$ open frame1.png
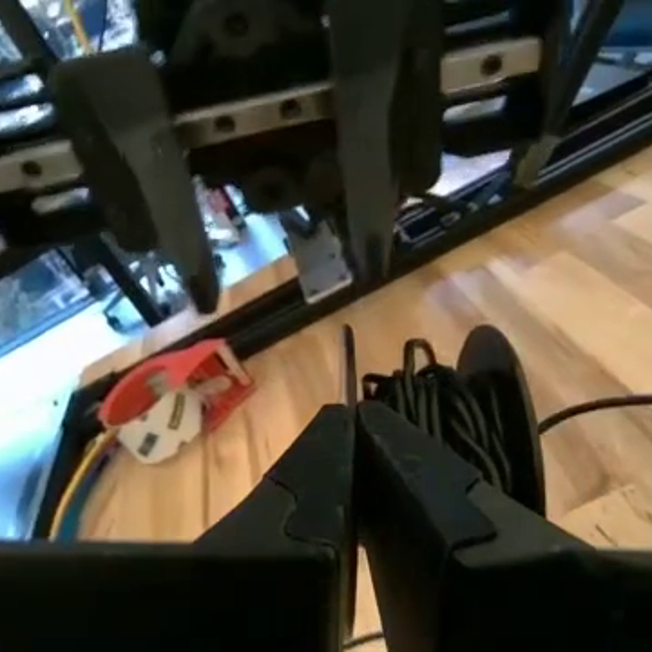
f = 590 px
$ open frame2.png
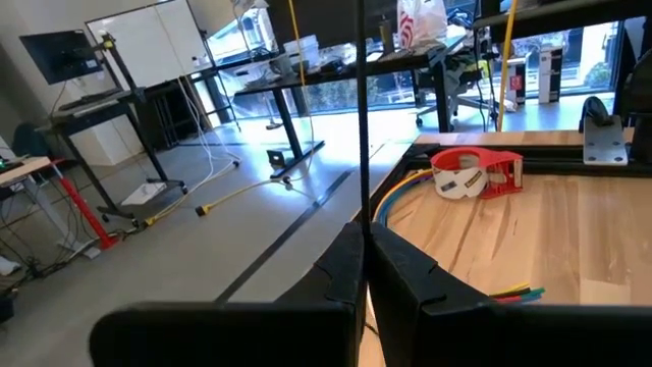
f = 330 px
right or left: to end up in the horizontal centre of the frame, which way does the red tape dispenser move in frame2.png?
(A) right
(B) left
B

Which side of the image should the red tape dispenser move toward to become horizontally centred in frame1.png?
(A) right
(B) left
A

